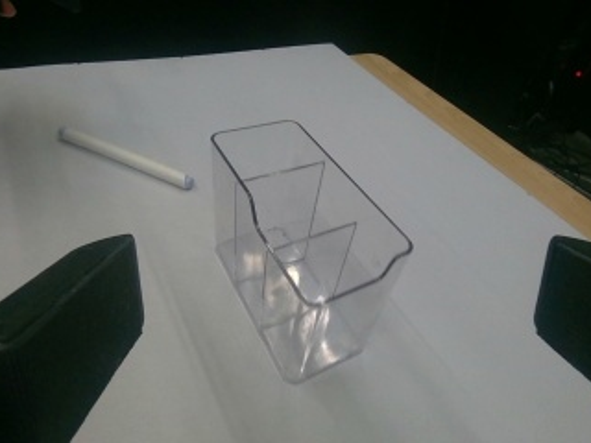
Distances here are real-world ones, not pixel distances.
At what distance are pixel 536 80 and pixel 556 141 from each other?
0.399 meters

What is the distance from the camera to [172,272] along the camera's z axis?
0.964 ft

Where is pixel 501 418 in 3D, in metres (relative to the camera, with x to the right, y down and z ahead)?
(0.128, 0.123, 0.250)

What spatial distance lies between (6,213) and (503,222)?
1.430 ft

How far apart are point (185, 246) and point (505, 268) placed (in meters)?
0.269

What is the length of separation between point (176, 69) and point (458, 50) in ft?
4.336

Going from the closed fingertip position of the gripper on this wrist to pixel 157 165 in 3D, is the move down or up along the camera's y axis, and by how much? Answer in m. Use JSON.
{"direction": "up", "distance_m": 0.057}

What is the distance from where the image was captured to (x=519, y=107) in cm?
181.0

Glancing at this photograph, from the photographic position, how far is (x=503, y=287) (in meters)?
0.329

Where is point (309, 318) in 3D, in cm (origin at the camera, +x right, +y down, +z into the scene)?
(0.7, 4.8, 19.7)

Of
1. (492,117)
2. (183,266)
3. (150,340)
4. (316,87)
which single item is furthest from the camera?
(492,117)

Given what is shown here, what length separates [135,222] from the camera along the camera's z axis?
0.324 meters

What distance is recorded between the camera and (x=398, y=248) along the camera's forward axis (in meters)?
0.210

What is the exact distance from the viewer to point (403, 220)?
0.372 m

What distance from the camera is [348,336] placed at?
237 mm

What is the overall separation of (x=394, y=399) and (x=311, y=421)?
0.181ft

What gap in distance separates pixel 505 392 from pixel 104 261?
27.9 cm

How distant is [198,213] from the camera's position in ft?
1.118

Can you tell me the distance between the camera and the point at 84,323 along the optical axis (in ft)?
0.206

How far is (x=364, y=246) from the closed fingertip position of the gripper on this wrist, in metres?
0.125

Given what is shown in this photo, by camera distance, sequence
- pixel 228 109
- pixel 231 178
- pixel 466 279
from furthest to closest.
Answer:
pixel 228 109 → pixel 466 279 → pixel 231 178

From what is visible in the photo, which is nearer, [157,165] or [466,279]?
[466,279]

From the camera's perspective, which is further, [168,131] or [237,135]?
[168,131]

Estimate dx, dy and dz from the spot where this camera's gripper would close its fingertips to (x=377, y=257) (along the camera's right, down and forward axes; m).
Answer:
(0.038, 0.014, 0.112)

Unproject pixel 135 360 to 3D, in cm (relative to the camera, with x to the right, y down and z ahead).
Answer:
(-9.7, 8.5, 24.3)

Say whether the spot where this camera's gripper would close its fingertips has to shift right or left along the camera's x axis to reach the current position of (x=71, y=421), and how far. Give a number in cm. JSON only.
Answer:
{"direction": "left", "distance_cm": 4.2}
